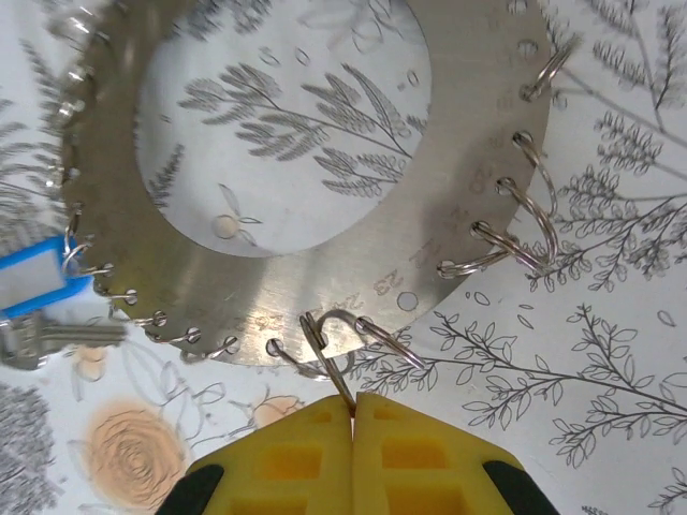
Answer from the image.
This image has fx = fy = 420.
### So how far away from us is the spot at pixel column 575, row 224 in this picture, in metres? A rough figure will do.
0.12 m

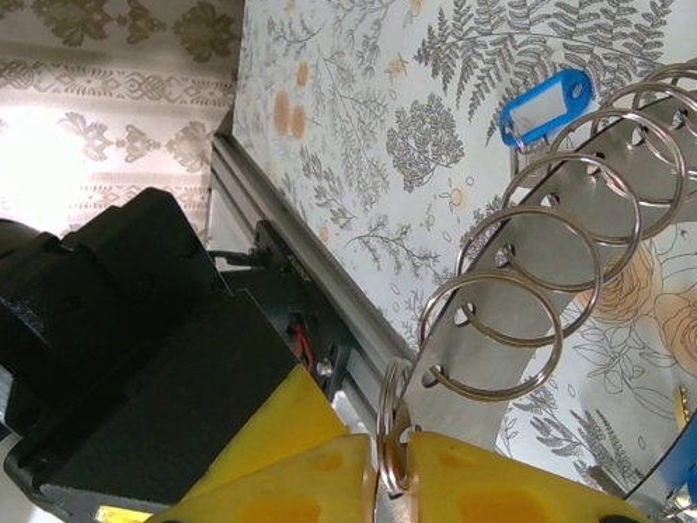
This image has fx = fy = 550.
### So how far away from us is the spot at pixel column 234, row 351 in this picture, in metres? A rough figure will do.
0.13 m

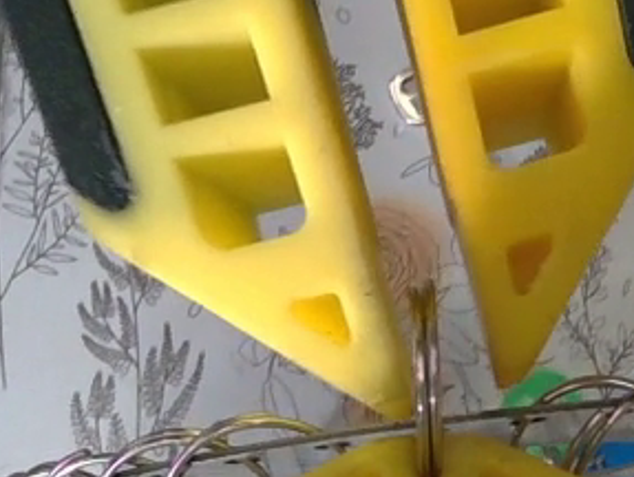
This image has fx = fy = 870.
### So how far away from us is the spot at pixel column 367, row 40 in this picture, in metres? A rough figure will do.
0.29 m

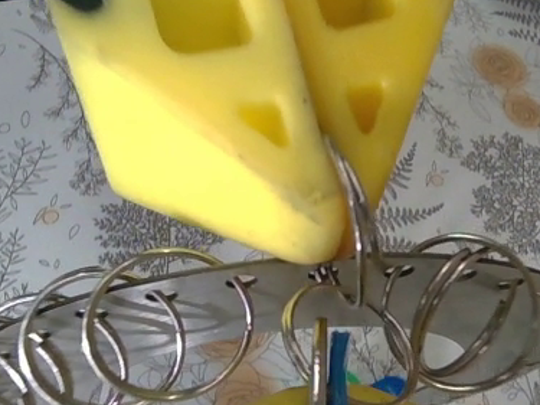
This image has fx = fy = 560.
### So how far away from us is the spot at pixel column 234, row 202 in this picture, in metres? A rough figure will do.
0.07 m

